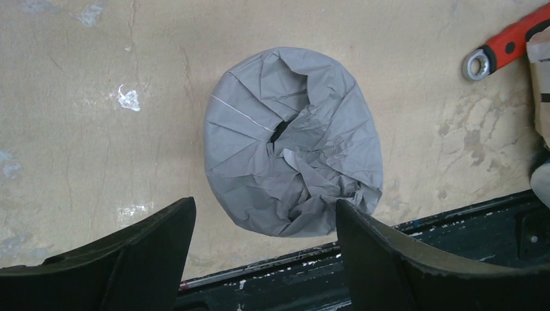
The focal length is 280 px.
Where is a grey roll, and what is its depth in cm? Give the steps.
Pixel: (292, 142)
Edge pixels: (289, 47), (296, 237)
Size in pixels = √((296 − 289)² + (237 − 47)²) = 190 px
Actual size ≈ 10.5 cm
Depth = focal length × actual size / size in pixels = 280 × 10.5 / 190 = 15.5 cm
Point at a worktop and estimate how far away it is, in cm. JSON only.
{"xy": [78, 162], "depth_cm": 23.4}
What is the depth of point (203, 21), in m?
0.237
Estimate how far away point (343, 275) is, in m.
0.323
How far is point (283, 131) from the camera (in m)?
0.155
